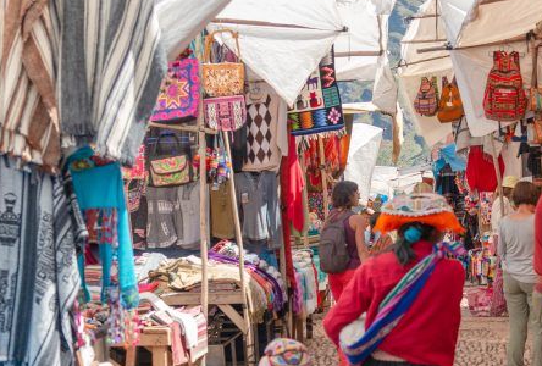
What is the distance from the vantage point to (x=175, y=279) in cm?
817

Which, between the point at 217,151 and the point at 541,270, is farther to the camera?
the point at 217,151

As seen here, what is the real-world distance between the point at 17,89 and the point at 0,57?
144 millimetres

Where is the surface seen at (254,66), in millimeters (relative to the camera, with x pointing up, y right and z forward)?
(1077, -143, 8444)

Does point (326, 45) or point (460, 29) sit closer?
point (460, 29)

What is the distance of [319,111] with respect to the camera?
10641mm

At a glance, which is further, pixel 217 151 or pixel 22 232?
pixel 217 151

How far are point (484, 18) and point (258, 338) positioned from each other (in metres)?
4.39

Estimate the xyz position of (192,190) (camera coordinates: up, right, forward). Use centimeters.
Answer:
(-8, -79, 936)

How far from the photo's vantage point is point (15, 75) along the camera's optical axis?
3706 millimetres

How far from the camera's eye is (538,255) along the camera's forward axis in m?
4.69

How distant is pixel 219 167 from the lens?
9.07 meters

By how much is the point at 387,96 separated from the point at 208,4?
1046 cm

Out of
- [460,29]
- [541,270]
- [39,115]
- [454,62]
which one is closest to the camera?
[39,115]

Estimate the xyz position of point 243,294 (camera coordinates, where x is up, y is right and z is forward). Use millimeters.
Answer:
(-1010, -240, 8263)

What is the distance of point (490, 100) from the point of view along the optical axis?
26.5 ft

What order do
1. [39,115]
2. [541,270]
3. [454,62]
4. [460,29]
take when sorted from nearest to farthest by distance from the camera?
[39,115], [541,270], [460,29], [454,62]

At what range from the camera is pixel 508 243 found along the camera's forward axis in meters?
7.72

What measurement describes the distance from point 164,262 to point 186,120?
136 cm

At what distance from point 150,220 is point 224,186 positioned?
0.81 m

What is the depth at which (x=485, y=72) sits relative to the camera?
835cm

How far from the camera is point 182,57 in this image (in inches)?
317

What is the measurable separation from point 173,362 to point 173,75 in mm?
2813
